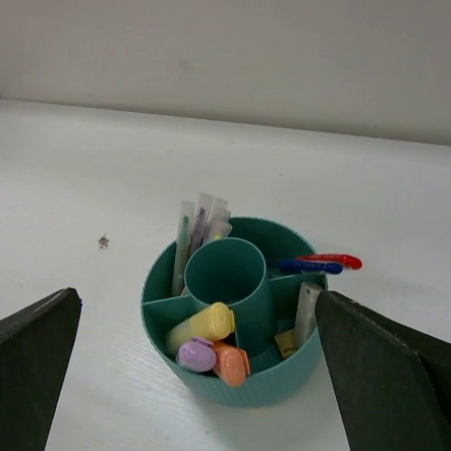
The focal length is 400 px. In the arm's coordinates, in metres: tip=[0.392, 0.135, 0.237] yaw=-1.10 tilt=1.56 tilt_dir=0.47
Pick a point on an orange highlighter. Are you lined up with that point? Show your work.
Orange highlighter: at (233, 367)
Going straight down, the gripper lands at: (262, 450)
Error right in the picture: about -0.003 m
Error up in the picture: about 0.021 m
Picture right, in the arm's axes = (cos(yaw), sin(yaw)) = (cos(-1.10), sin(-1.10)) = (0.454, -0.891)
Picture up, in the arm's axes = (-sin(yaw), cos(yaw)) = (0.891, 0.454)
Move = error right * picture right + error up * picture up = -0.003 * (0.454, -0.891) + 0.021 * (0.891, 0.454) = (0.017, 0.012) m
Target = tip + move = (0.392, 0.135) + (0.017, 0.012) = (0.409, 0.147) m
Length of the move = sqrt(0.017^2 + 0.012^2) = 0.021 m
Lined up (within 0.02 m)? 0.021 >= 0.02, so no
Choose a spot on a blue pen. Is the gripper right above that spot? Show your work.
Blue pen: at (287, 265)
Going straight down, the gripper lands at: (262, 450)
Error right in the picture: about 0.041 m
Error up in the picture: about 0.110 m
Picture right, in the arm's axes = (cos(yaw), sin(yaw)) = (cos(-1.10), sin(-1.10)) = (0.454, -0.891)
Picture up, in the arm's axes = (-sin(yaw), cos(yaw)) = (0.891, 0.454)
Move = error right * picture right + error up * picture up = 0.041 * (0.454, -0.891) + 0.110 * (0.891, 0.454) = (0.117, 0.013) m
Target = tip + move = (0.392, 0.135) + (0.117, 0.013) = (0.509, 0.148) m
Length of the move = sqrt(0.117^2 + 0.013^2) = 0.118 m
Lined up (within 0.02 m)? 0.118 >= 0.02, so no
